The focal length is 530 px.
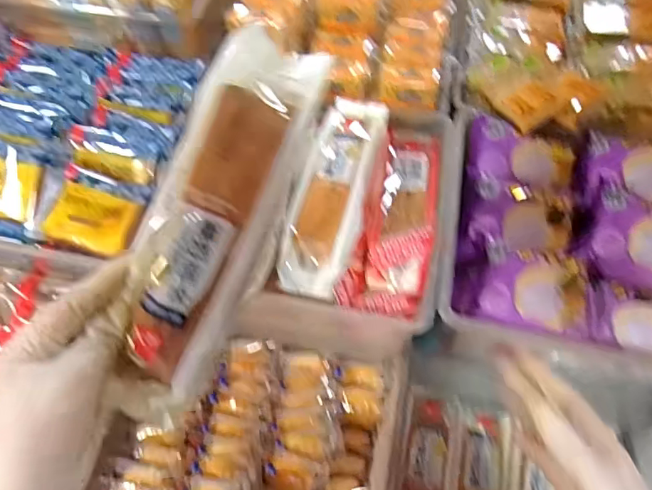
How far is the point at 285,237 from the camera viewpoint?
0.545 m

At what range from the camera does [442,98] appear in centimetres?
67.1

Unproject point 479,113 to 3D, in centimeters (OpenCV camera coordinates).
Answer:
(18.5, -15.9, 64.2)

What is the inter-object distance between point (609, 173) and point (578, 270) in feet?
0.412

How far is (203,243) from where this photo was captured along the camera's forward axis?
0.296 m

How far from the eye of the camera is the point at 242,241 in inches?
11.80

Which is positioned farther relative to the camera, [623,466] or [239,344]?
[239,344]

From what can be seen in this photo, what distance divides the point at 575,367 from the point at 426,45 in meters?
0.428

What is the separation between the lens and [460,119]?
25.41 inches

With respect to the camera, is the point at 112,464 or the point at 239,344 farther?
the point at 239,344

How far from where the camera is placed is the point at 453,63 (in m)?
0.689

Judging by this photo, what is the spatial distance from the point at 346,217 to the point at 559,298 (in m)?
0.223

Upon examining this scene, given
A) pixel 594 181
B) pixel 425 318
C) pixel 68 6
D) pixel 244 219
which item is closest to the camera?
pixel 244 219

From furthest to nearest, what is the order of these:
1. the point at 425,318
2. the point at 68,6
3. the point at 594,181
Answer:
1. the point at 68,6
2. the point at 594,181
3. the point at 425,318

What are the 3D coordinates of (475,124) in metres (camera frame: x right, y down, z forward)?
(0.179, -0.144, 0.639)

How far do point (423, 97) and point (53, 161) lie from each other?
445mm

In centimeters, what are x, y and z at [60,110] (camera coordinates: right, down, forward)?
(-31.5, -16.0, 63.1)

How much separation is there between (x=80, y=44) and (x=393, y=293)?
51.1cm

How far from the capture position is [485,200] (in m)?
0.571

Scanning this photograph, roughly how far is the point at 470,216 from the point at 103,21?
492 millimetres

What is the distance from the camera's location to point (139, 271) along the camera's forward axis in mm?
303

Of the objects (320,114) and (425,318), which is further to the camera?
(320,114)

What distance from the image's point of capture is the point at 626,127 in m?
0.642
